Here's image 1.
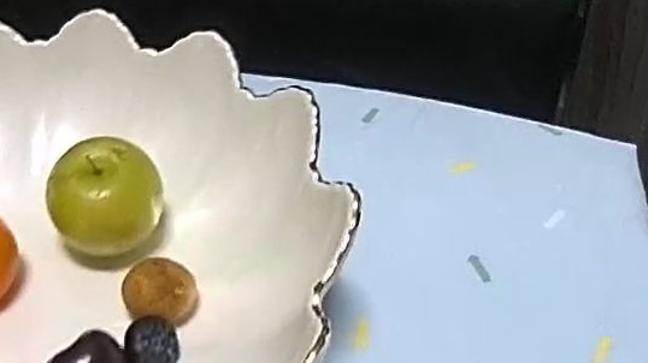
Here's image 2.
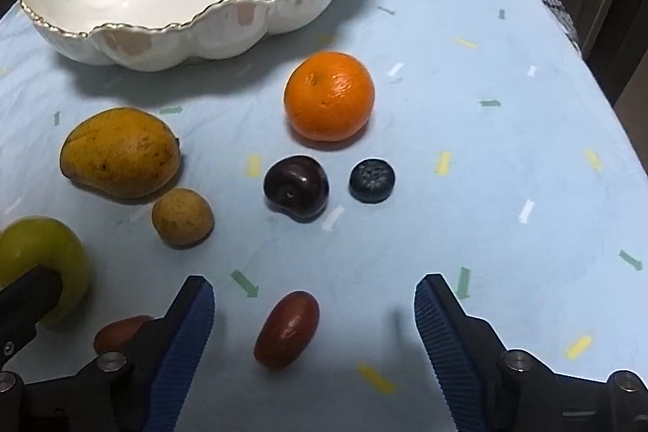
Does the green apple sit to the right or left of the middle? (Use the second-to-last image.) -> Left
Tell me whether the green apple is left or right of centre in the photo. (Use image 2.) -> Left
